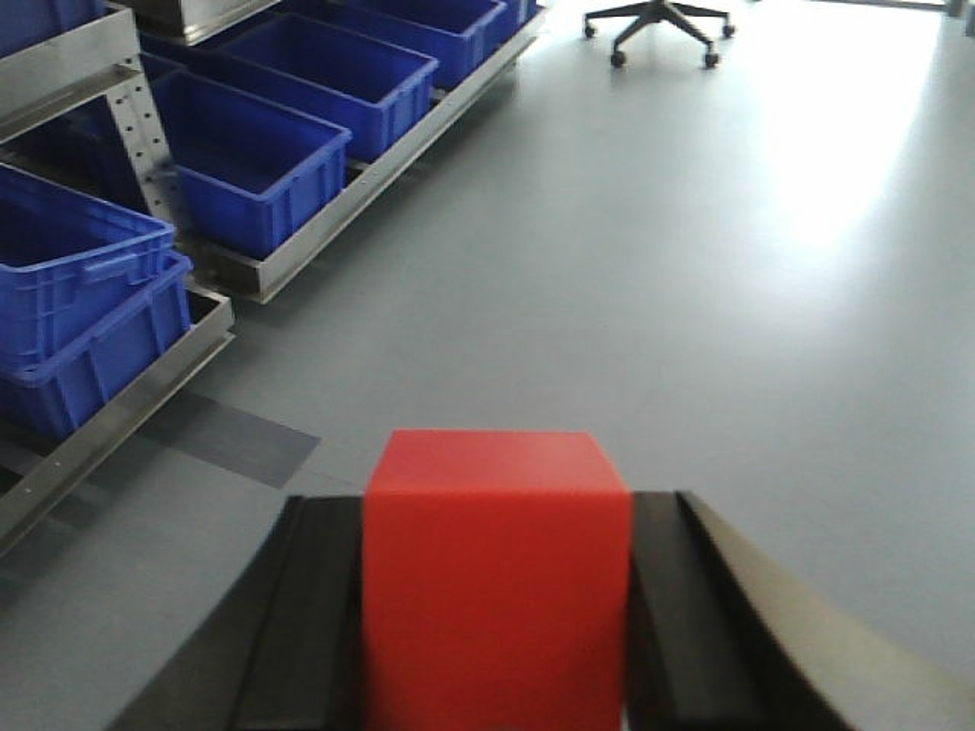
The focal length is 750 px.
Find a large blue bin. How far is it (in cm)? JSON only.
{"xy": [320, 52], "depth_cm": 211.0}
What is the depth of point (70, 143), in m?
1.588
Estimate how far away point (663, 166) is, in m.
2.313
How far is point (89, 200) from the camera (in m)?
1.292
